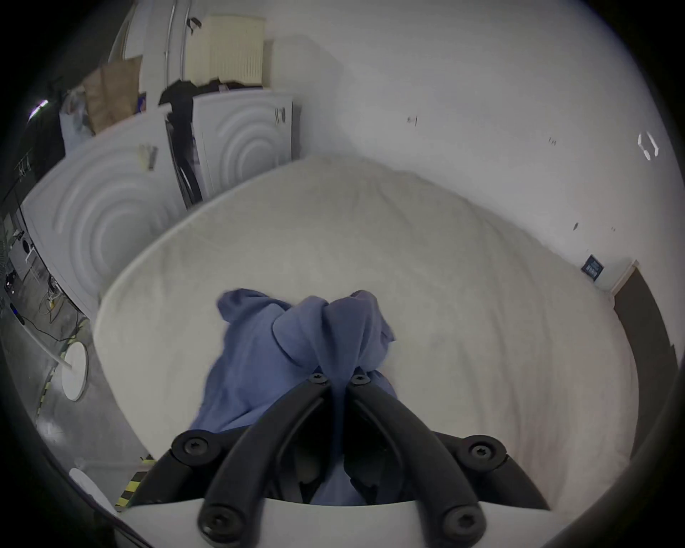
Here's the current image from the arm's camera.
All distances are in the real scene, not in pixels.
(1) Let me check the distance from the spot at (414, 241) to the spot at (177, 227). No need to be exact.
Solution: roughly 61 cm
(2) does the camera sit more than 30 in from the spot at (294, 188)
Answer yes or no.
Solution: no
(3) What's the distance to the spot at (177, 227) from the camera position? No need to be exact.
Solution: Around 42 cm.
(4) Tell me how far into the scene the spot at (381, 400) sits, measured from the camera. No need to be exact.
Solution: The depth is 7 cm.
